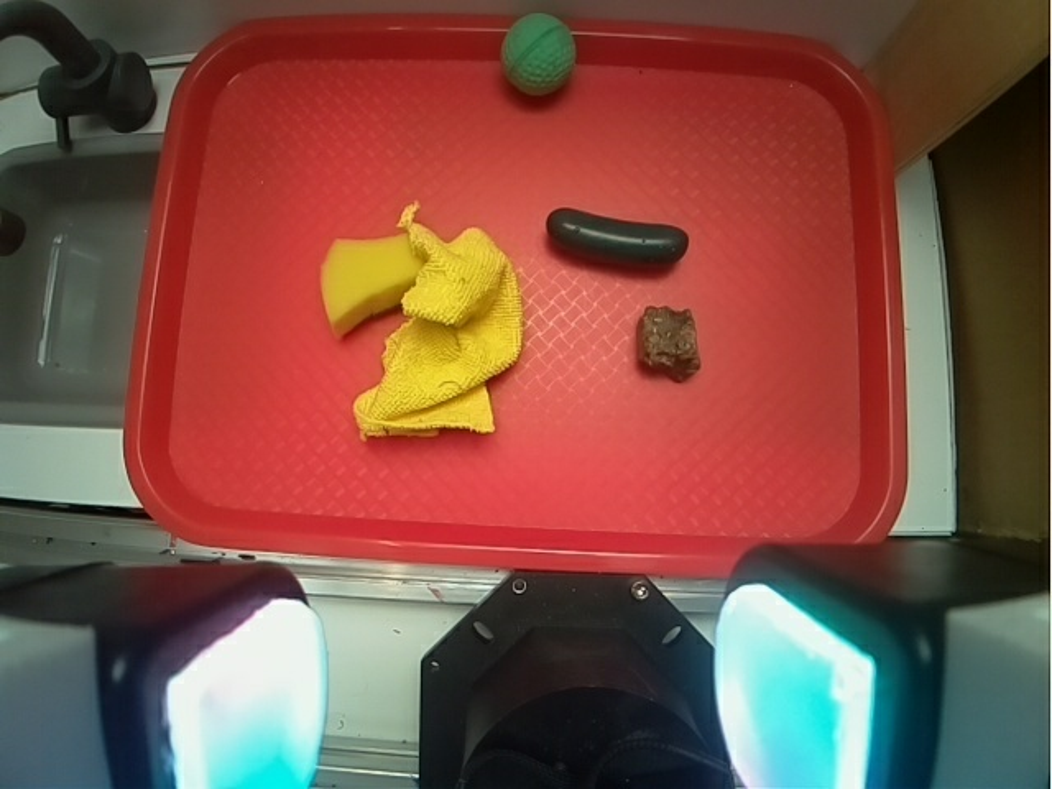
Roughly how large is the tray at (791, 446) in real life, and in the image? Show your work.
Real size ≈ 41.3 cm
Opposite edges: (143, 278), (900, 309)
Apparent size = √((900 − 143)² + (309 − 278)²) = 758 px
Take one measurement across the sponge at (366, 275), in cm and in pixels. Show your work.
Real size ≈ 4.4 cm
Opposite edges: (346, 238), (385, 311)
Apparent size = √((385 − 346)² + (311 − 238)²) = 83 px
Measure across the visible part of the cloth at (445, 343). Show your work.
Real size ≈ 10.4 cm
Opposite edges: (423, 434), (474, 228)
Apparent size = √((474 − 423)² + (434 − 228)²) = 212 px
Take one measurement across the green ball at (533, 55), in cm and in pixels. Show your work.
Real size ≈ 4.0 cm
Opposite edges: (502, 55), (576, 55)
Apparent size = 576 − 502 = 74 px
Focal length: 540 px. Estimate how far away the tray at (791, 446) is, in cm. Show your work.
Distance from the camera = focal length × real size / apparent size = 540 × 41.3 / 758 = 29.4 cm
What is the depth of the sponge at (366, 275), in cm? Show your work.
Distance from the camera = focal length × real size / apparent size = 540 × 4.4 / 83 = 28.6 cm
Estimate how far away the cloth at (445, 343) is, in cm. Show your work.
Distance from the camera = focal length × real size / apparent size = 540 × 10.4 / 212 = 26.5 cm
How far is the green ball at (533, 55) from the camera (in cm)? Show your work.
Distance from the camera = focal length × real size / apparent size = 540 × 4.0 / 74 = 29.2 cm
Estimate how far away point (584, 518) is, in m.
0.284
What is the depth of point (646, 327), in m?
0.278
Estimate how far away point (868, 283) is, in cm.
28.6
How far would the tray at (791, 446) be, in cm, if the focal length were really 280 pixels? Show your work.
Distance from the camera = focal length × real size / apparent size = 280 × 41.3 / 758 = 15.3 cm
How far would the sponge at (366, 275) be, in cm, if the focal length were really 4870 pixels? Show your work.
Distance from the camera = focal length × real size / apparent size = 4870 × 4.4 / 83 = 258.2 cm
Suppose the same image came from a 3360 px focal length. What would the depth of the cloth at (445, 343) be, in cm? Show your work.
Distance from the camera = focal length × real size / apparent size = 3360 × 10.4 / 212 = 164.8 cm
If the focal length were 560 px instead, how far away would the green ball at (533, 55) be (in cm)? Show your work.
Distance from the camera = focal length × real size / apparent size = 560 × 4.0 / 74 = 30.3 cm
